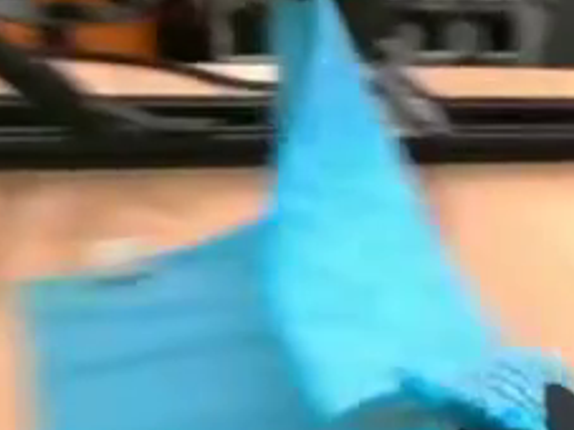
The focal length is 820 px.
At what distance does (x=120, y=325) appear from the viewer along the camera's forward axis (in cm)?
40.3

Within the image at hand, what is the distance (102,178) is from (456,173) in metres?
0.225

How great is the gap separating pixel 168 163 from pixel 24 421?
9.07 inches

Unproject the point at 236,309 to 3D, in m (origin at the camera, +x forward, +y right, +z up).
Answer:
(0.413, -0.023, -0.047)

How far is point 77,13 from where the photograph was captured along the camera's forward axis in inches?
86.15

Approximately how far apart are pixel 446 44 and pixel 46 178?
1.911 m

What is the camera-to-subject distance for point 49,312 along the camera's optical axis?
0.415m

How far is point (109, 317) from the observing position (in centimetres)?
41.0

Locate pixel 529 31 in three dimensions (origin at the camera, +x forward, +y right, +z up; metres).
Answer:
(2.273, 0.686, 0.519)

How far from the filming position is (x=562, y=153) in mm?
567

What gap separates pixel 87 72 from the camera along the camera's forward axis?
665 millimetres

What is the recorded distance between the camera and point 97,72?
66.6 centimetres

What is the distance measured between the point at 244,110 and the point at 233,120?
0.42 inches

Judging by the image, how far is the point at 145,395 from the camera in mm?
361

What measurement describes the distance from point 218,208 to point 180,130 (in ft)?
0.231

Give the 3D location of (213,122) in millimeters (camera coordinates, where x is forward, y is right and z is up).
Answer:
(566, -45, 60)

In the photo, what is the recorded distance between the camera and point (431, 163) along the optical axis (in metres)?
0.558
